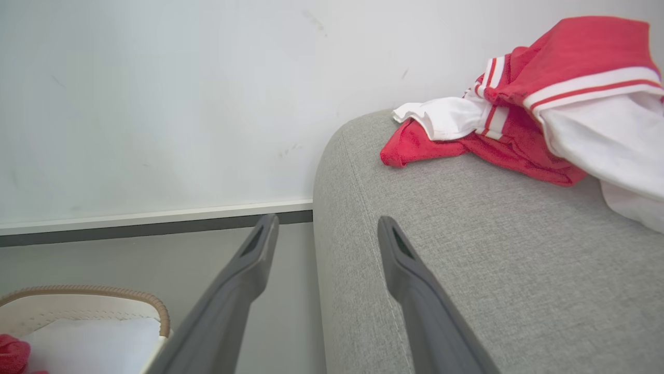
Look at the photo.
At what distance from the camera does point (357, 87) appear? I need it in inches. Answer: 18.0 in
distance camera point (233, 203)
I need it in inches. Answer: 23.4 in
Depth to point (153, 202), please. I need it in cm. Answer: 56.4 cm
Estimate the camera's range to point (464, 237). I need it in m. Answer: 0.164 m
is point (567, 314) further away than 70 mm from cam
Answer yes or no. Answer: yes
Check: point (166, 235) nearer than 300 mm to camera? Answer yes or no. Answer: no
